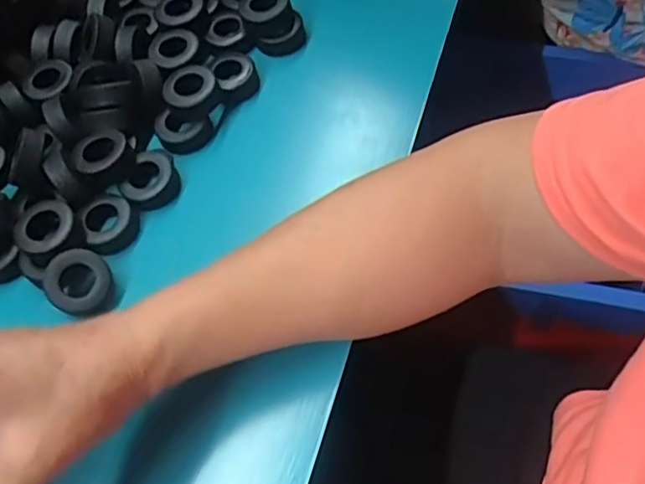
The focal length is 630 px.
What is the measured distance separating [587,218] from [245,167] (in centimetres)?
23.7

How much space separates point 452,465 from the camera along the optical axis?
1.689 ft

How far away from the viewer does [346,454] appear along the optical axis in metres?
0.54

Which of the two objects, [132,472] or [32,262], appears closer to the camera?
[132,472]

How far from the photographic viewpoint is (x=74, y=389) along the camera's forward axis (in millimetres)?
265

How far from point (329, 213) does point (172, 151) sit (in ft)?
0.57

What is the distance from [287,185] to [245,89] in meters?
0.08

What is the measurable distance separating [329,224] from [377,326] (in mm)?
61

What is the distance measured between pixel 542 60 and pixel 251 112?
43.1cm

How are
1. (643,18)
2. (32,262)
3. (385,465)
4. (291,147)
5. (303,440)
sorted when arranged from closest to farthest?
(303,440)
(32,262)
(291,147)
(385,465)
(643,18)

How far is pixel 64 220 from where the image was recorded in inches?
15.50

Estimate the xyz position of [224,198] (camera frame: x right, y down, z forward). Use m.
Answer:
(-0.068, -0.030, 0.437)

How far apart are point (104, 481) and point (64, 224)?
15.5cm

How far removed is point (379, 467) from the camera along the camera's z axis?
529 millimetres

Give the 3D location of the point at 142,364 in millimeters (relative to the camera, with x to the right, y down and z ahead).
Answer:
(-80, 55, 282)

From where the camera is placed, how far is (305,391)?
335 millimetres

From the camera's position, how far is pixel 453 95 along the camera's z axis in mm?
771

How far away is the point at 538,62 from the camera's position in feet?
2.41

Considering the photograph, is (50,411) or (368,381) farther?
(368,381)

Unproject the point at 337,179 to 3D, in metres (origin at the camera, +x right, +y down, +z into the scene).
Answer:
(0.010, -0.043, 0.436)

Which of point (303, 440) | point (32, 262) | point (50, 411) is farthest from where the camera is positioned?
point (32, 262)

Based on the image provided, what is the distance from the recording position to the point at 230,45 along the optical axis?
1.603 feet

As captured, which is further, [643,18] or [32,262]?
[643,18]
